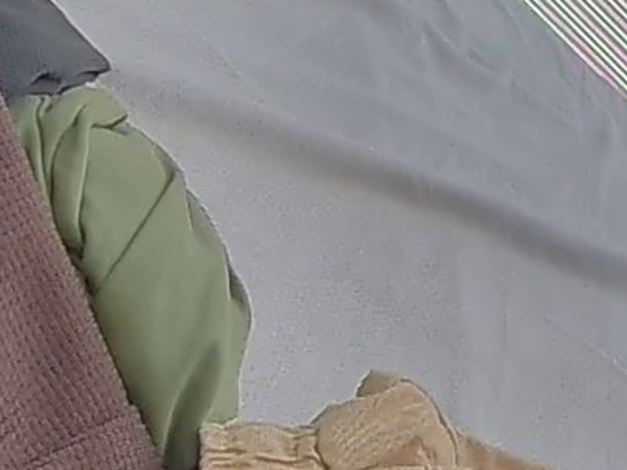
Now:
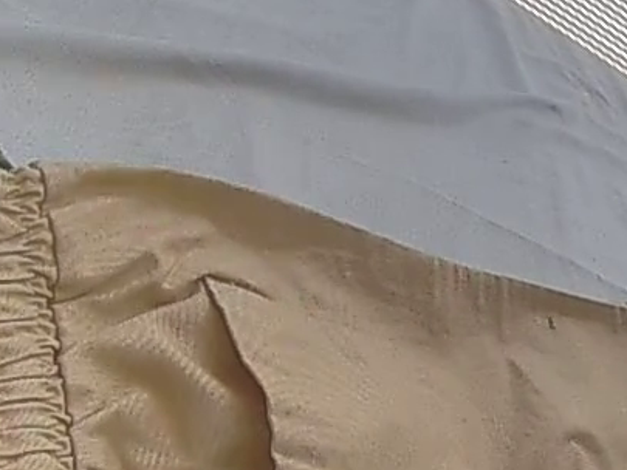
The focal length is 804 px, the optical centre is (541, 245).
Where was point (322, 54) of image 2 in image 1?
[524, 196]
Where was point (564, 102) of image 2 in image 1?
out of view
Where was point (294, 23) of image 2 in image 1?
[500, 156]
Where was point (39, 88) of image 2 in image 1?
[257, 179]
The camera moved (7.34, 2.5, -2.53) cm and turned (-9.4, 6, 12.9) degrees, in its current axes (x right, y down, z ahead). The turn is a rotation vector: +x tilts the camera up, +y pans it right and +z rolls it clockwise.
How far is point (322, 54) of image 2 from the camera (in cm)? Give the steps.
Match in image 1: (524, 196)
Lens distortion: too large to triangulate
Depth by eye ~ 57.0 cm
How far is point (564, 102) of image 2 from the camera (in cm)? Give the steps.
Match in image 1: out of view, so can't triangulate
Depth by eye ~ 88.9 cm
